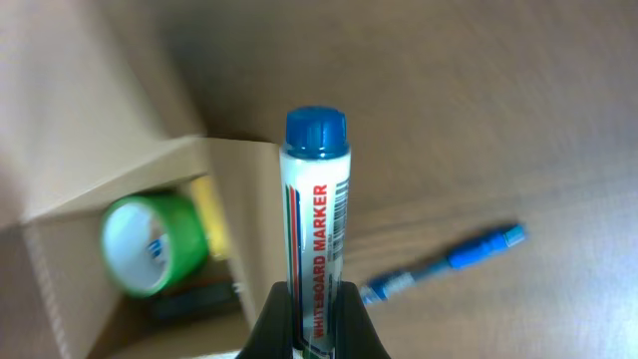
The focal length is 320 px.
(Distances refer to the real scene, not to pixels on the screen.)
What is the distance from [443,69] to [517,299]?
0.176 m

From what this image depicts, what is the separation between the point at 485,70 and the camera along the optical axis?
228mm

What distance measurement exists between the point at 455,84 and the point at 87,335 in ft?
1.182

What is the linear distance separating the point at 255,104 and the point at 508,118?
0.204m

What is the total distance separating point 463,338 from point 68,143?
32.3 centimetres

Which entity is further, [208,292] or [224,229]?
[208,292]

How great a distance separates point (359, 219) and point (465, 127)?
0.352ft

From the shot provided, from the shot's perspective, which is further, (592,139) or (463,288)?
(463,288)

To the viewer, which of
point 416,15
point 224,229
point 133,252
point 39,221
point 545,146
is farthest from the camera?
point 133,252

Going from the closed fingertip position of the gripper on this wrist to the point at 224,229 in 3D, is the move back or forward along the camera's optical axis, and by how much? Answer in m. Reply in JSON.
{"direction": "forward", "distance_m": 0.096}

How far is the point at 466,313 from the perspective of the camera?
0.799 feet

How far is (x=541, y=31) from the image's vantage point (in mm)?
215

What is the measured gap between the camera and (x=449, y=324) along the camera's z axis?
9.77 inches

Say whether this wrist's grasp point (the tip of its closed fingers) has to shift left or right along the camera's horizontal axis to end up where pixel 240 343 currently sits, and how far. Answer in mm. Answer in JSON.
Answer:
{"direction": "left", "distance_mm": 49}

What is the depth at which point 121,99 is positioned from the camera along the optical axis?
0.203 m

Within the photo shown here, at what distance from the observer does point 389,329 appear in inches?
10.43

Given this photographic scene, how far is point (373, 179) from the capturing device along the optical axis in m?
0.262

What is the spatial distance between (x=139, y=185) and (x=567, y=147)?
12.80 inches

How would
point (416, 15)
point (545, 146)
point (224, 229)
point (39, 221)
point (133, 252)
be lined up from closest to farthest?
point (224, 229)
point (545, 146)
point (416, 15)
point (39, 221)
point (133, 252)

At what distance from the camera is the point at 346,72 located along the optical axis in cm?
26.4

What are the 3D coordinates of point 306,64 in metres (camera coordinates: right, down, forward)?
(-0.008, -0.097, 0.276)

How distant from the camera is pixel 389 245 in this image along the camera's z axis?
0.854 ft

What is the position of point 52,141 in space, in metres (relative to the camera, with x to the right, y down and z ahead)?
(-0.188, -0.027, 0.229)

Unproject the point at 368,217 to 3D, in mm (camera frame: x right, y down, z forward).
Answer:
(43, 32, 265)

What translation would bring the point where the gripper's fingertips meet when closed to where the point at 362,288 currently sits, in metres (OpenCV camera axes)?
(0.039, 0.057, 0.175)

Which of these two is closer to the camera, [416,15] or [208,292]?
[416,15]

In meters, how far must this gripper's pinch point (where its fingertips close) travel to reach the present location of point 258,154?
0.170
